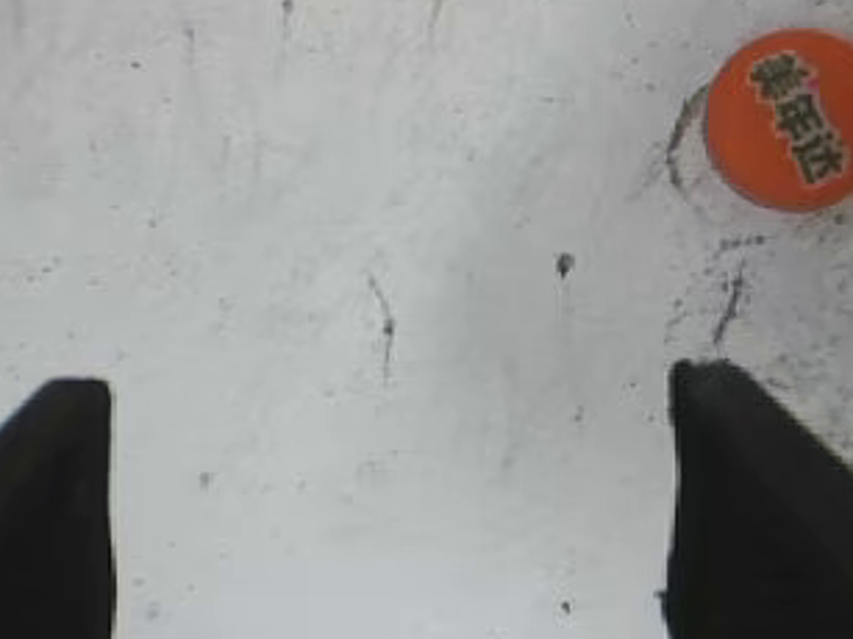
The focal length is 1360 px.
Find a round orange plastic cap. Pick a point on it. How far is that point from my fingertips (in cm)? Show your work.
Where the fingertips would meet: at (390, 485), depth ≈ 12.1 cm
Round orange plastic cap: at (801, 118), depth ≈ 21.6 cm
Ahead = object depth - fingertip depth = 21.6 - 12.1 = 9.5 cm
Right of the fingertips ≈ 6.4 cm
Down from the fingertips ≈ -3.8 cm
Total distance = sqrt(ahead^2 + right^2 + down^2) = sqrt(9.5^2 + 6.4^2 + (-3.8)^2) = 12.1 cm
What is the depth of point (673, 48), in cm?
23.4
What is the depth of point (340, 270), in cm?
24.8
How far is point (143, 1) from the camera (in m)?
0.26
